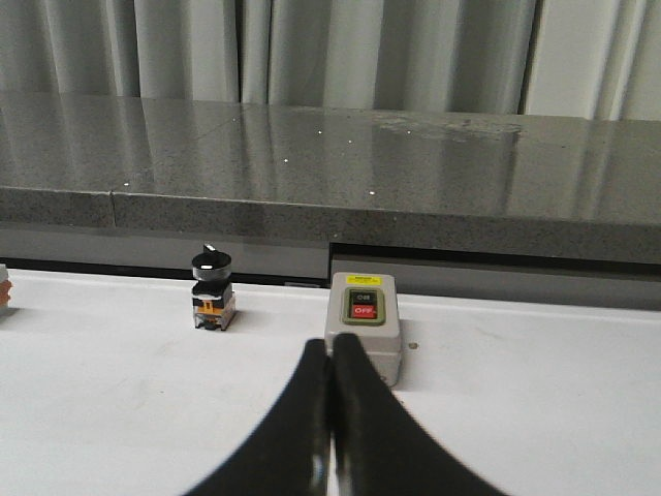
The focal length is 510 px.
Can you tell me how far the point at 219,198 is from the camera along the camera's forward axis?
1.668 feet

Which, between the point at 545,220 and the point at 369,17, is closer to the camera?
the point at 545,220

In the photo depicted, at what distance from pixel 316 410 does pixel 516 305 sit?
1.571 ft

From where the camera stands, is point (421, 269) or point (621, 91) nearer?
point (421, 269)

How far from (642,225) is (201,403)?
41.7 cm

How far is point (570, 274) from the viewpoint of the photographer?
509 mm

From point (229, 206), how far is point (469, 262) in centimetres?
24.9

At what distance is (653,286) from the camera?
505mm

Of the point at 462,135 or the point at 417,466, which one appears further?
the point at 462,135

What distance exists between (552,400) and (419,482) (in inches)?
14.72

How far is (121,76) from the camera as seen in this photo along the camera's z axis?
3.689 feet

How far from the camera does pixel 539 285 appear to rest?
0.52 metres

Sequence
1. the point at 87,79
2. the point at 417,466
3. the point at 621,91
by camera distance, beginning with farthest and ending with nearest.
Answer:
the point at 87,79, the point at 621,91, the point at 417,466

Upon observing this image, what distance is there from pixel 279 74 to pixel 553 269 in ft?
2.49

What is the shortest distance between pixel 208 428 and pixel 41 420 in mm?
115

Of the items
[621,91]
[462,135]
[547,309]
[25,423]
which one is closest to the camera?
[25,423]

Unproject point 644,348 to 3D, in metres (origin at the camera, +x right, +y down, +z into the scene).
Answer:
(0.282, 0.100, 0.456)

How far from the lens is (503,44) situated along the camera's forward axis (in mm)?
1027

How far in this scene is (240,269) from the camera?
1.801 ft

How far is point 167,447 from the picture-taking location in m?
0.34

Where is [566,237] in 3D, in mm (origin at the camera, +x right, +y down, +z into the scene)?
(225, 1, 483)

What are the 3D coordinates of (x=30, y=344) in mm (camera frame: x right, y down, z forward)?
(-251, 92, 435)

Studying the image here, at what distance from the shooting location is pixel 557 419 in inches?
14.57
